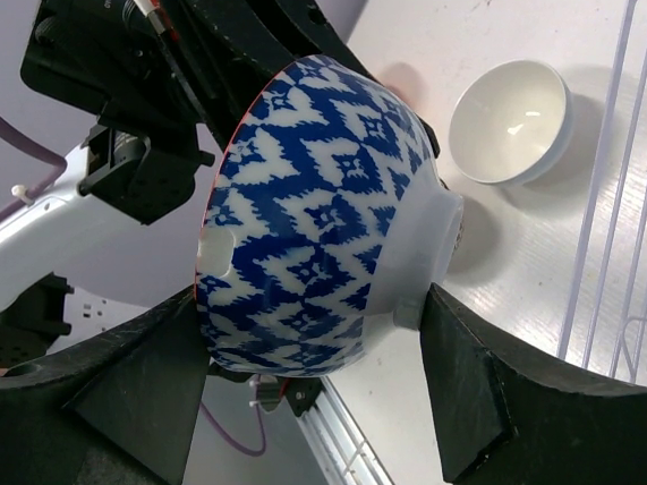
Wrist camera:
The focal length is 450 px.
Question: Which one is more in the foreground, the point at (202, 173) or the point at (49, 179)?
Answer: the point at (49, 179)

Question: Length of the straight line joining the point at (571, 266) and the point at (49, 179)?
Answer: 44 centimetres

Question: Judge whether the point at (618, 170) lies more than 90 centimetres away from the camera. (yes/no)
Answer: no

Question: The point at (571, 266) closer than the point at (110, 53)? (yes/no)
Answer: no

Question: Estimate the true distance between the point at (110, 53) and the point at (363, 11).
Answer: 58 centimetres

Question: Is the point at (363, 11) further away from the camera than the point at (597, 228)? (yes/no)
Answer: yes

